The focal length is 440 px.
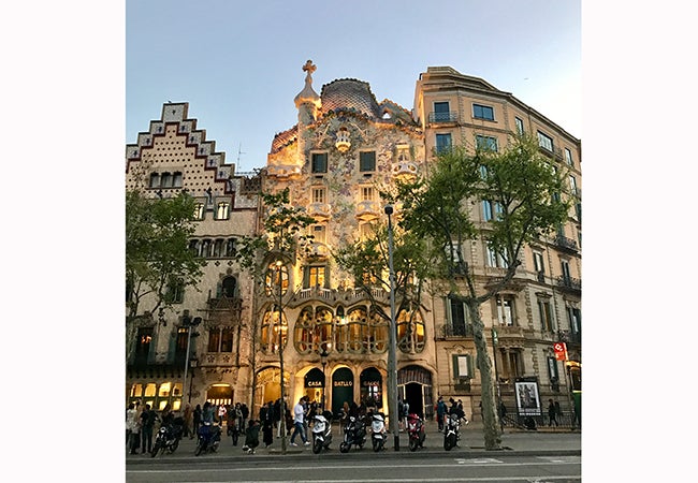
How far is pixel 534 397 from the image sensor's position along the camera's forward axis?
2195 cm

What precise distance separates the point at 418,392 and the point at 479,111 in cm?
2128

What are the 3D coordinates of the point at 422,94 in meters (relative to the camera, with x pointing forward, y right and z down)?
(34.47, 5.73, -11.41)

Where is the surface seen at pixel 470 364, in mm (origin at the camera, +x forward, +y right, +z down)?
(27391, 7539, 7605)

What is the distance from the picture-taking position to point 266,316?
1152 inches

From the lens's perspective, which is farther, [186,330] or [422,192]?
[186,330]

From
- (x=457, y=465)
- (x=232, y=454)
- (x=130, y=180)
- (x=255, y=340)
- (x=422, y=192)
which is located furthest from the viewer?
(x=130, y=180)

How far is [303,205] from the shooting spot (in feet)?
107

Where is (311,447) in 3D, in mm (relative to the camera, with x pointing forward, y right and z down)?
(16719, -1399, 7764)

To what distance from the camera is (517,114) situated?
3519 centimetres

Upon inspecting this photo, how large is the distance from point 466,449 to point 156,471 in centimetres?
967

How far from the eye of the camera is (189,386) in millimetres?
28281

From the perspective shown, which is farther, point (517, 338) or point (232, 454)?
point (517, 338)

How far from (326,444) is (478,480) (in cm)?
734

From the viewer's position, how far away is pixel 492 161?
17141 millimetres

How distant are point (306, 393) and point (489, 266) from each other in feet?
47.5

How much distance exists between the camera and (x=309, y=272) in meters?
30.7

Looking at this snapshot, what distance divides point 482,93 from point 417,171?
28.2ft

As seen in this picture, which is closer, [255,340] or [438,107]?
[255,340]

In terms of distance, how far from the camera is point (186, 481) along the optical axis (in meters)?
9.67

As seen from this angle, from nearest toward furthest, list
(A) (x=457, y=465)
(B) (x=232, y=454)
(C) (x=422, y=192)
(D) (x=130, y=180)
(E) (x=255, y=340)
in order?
1. (A) (x=457, y=465)
2. (B) (x=232, y=454)
3. (C) (x=422, y=192)
4. (E) (x=255, y=340)
5. (D) (x=130, y=180)

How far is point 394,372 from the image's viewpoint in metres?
16.8

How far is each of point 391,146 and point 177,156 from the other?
54.5 ft
